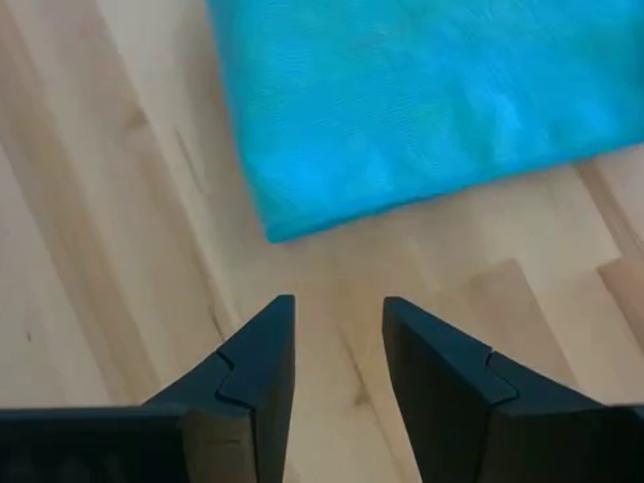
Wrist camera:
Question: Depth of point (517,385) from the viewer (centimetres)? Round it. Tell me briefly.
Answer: Depth: 7 cm.

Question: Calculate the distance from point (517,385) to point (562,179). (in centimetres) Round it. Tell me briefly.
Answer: Estimated: 17 cm.

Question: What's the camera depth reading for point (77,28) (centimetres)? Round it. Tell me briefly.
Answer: About 22 cm from the camera.

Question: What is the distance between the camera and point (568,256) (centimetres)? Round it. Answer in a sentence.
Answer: It's roughly 20 cm from the lens.

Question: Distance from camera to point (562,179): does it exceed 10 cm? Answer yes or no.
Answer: yes

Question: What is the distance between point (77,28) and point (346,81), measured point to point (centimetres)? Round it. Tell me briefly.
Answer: ~15 cm

